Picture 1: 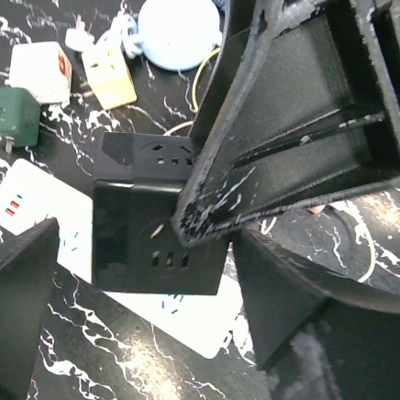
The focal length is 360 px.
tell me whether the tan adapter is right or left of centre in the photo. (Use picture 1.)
Left.
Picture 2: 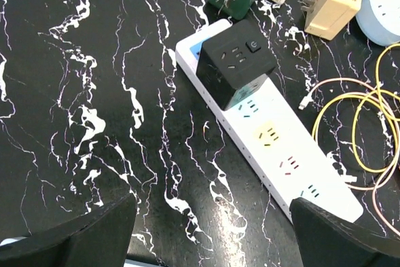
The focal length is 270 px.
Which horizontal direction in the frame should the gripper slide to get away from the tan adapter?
Left.
